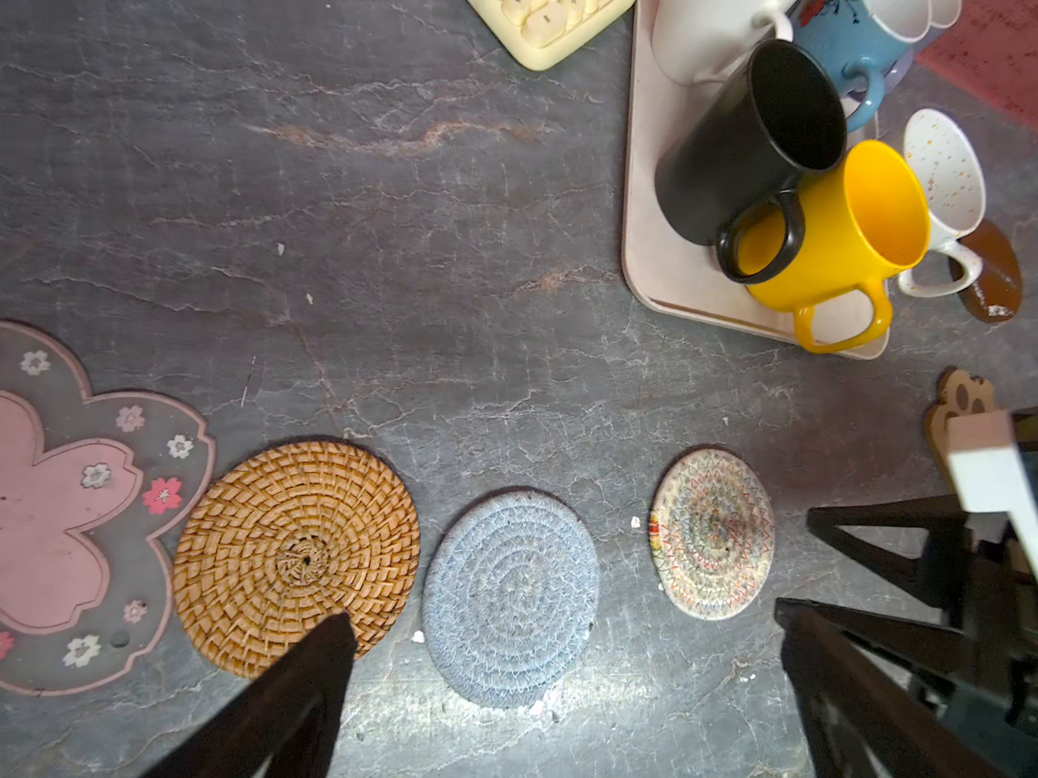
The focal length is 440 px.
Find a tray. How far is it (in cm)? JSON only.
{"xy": [675, 279], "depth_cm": 33.1}
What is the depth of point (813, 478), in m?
0.36
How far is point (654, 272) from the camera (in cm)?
32.5
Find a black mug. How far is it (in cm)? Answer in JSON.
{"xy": [761, 150], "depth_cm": 25.3}
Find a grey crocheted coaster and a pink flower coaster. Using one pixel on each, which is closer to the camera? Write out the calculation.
Grey crocheted coaster: at (510, 592), depth ≈ 25.3 cm
Pink flower coaster: at (78, 474), depth ≈ 19.6 cm
Depths: 19.6 < 25.3
Answer: pink flower coaster
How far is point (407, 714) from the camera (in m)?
0.23
